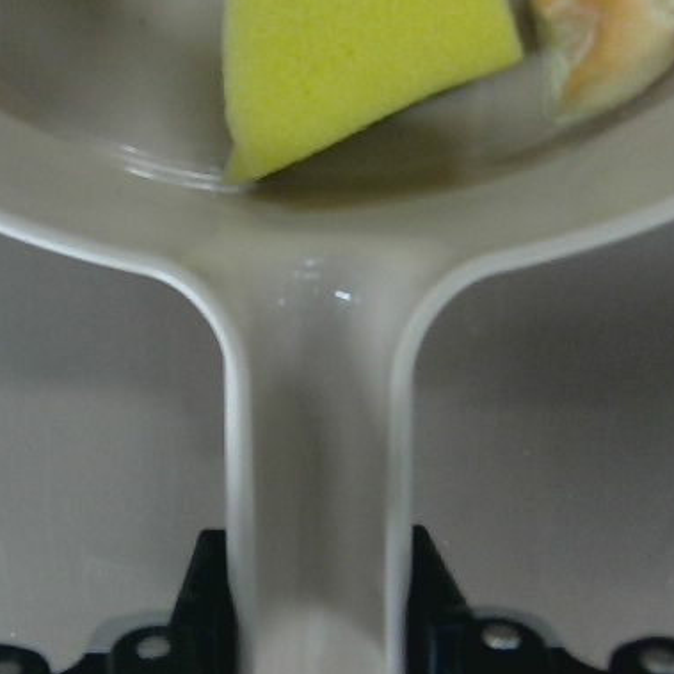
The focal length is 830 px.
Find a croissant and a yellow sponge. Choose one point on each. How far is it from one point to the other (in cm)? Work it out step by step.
Croissant: pixel (616, 6), depth ≈ 16.8 cm
Yellow sponge: pixel (342, 32), depth ≈ 16.4 cm
Difference across the image ≈ 5.7 cm
Depth difference = 16.8 − 16.4 = 0.4 cm
Distance = √(difference across the image² + depth difference²) = √(5.7² + 0.4²) = 5.7 cm
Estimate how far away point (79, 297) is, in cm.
21.1
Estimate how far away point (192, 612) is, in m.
0.122
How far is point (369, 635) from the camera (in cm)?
14.3
